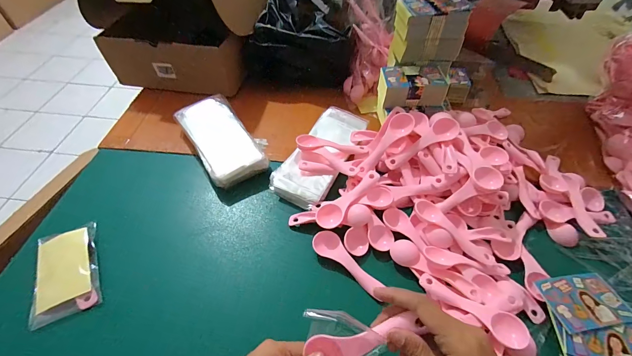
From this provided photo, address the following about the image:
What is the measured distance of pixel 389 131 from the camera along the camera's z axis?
44.3cm

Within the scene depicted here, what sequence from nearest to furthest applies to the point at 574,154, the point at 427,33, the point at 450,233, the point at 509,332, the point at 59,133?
1. the point at 509,332
2. the point at 450,233
3. the point at 427,33
4. the point at 574,154
5. the point at 59,133

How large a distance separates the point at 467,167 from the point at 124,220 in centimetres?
48.8

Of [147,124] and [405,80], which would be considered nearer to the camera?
[405,80]

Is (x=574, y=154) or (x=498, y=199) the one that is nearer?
(x=498, y=199)

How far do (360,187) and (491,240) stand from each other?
185 millimetres

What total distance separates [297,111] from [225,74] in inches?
5.89

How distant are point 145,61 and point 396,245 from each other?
552 millimetres

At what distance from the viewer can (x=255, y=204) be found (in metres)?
0.456

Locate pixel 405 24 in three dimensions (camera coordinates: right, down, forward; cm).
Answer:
(13.3, -22.9, 44.8)

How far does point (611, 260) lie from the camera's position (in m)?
0.398

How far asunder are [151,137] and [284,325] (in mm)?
389

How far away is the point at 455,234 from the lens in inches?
15.11

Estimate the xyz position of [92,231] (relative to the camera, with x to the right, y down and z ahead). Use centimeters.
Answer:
(-30.2, 7.3, 40.6)

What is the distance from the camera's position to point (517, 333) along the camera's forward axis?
1.017 feet

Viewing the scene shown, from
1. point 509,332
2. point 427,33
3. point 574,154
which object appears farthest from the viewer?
point 574,154

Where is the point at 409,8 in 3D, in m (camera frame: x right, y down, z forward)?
(0.137, -0.249, 0.441)

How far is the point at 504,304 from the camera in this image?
1.081 ft

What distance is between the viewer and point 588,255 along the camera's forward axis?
40.6cm

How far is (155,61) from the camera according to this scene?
22.23 inches

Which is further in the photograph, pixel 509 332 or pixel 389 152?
pixel 389 152

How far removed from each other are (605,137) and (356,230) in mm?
473

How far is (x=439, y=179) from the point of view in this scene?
1.344ft
